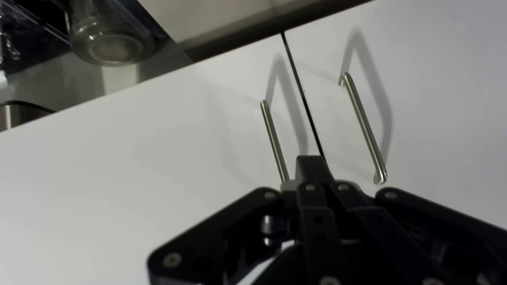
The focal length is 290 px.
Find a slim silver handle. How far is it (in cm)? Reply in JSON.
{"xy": [345, 80], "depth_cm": 28.0}
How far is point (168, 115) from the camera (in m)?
0.318
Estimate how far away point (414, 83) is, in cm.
27.4
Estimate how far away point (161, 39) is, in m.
0.642
